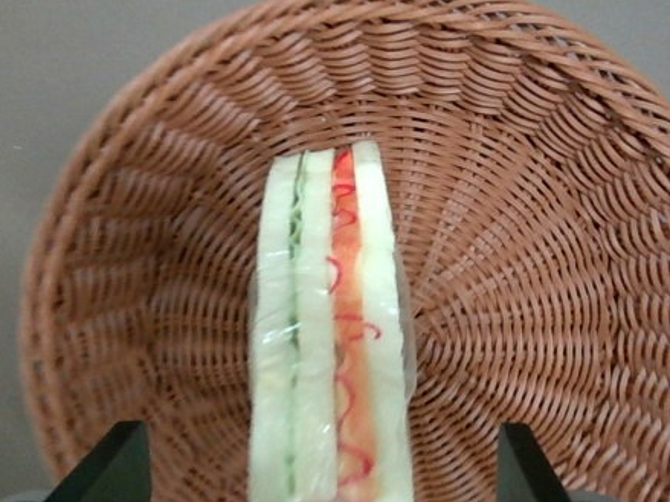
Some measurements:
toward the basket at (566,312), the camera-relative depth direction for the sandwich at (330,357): farther
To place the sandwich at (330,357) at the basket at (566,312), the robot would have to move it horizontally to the right in the image.
